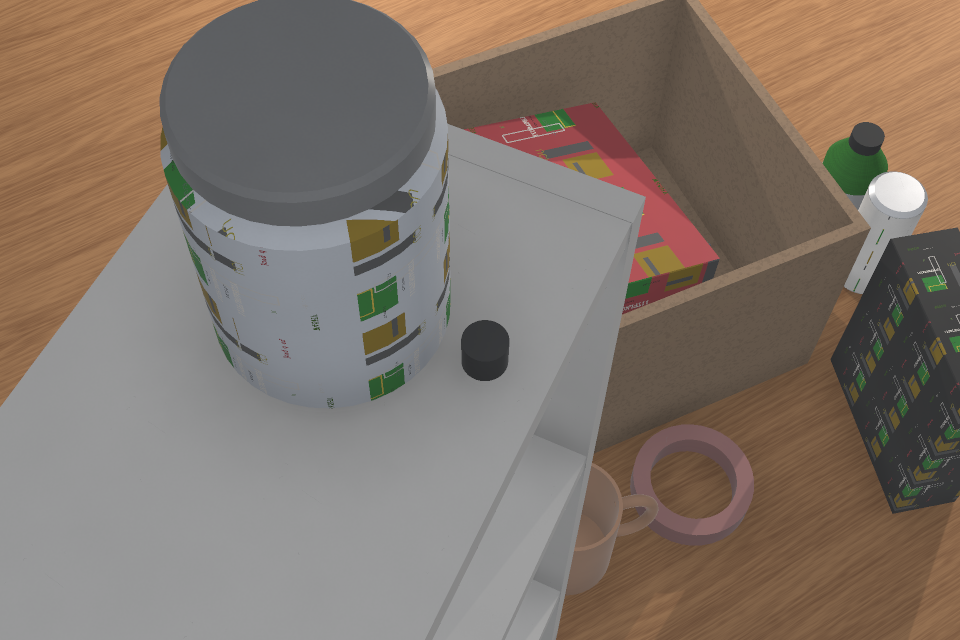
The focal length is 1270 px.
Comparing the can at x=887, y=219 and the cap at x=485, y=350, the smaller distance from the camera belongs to the cap.
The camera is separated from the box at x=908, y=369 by 104.5 centimetres.
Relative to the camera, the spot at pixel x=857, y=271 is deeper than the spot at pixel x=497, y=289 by 74.0 centimetres.
